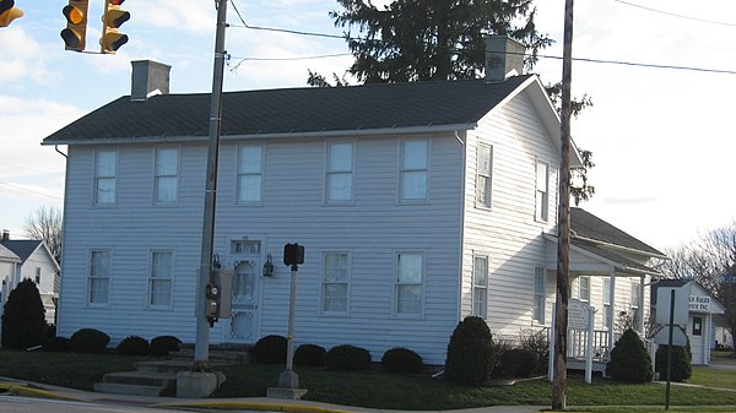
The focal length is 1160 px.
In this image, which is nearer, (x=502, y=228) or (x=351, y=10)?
(x=502, y=228)

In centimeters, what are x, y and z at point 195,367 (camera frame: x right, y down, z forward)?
(-363, 338, 2441)

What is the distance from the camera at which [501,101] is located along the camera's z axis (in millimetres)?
30266

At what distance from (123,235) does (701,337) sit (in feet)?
97.3

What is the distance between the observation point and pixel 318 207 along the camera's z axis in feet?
102

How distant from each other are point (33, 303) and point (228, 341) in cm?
601

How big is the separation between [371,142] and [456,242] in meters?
3.66

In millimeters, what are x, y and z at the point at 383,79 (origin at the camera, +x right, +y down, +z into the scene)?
(651, -5420, 49281)

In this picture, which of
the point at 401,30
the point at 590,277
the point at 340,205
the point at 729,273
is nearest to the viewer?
the point at 340,205

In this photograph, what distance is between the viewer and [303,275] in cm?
3111

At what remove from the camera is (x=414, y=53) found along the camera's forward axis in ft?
157

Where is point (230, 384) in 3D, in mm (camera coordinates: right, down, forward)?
(-3032, 3907, 25484)

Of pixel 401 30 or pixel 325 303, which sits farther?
pixel 401 30

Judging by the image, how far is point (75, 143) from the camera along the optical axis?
34.2 m

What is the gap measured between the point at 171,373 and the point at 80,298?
297 inches

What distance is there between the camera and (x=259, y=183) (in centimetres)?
3194

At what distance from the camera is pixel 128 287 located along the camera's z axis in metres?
33.4

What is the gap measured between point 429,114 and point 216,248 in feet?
23.8

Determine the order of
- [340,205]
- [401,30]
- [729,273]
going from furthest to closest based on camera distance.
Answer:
[729,273] → [401,30] → [340,205]

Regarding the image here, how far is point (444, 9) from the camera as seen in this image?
4778cm

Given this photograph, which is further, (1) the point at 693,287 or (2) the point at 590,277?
(1) the point at 693,287

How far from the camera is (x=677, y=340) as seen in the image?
2631 centimetres

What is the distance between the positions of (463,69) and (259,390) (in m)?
25.6
